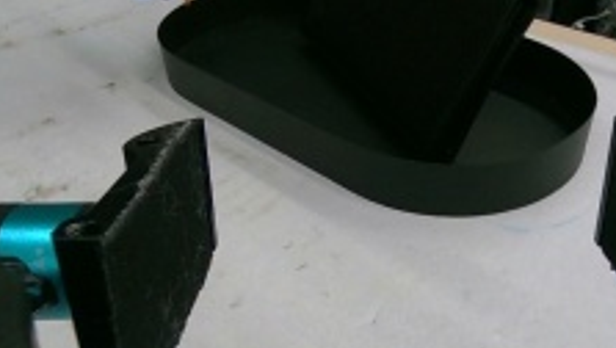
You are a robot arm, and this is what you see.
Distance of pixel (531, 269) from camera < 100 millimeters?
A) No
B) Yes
A
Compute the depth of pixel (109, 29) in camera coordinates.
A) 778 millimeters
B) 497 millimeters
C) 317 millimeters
B
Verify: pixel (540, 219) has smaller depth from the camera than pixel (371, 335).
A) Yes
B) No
B
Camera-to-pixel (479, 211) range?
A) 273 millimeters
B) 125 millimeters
A
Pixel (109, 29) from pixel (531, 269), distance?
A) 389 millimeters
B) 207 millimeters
A
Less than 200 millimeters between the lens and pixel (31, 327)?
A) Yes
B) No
A
